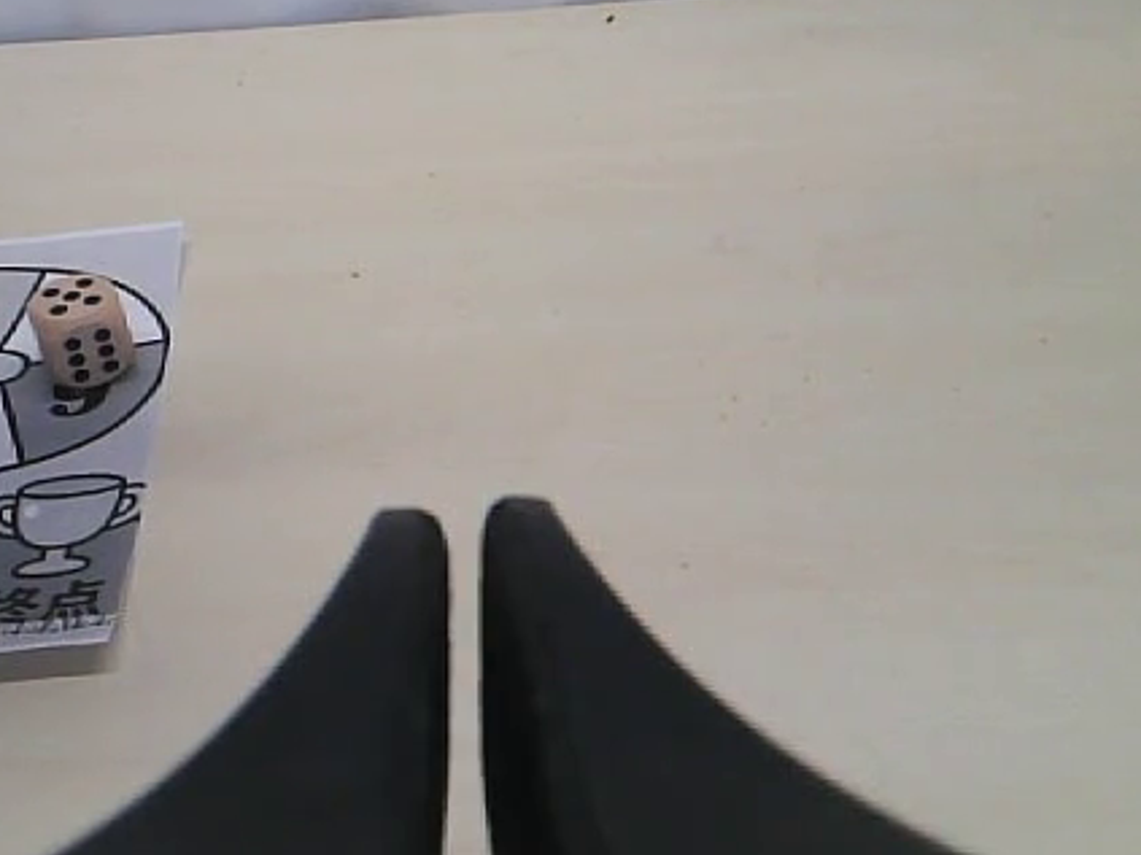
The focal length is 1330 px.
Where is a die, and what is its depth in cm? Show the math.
Pixel: (84, 343)
Endpoints: (65, 275), (99, 384)
Apparent size = √((99 − 65)² + (384 − 275)²) = 114 px
Real size ≈ 3.9 cm
Depth = focal length × real size ÷ apparent size = 1330 × 3.9 ÷ 114 = 45.5 cm
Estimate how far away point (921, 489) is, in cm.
38.2
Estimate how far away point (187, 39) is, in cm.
68.2
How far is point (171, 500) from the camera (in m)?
0.399
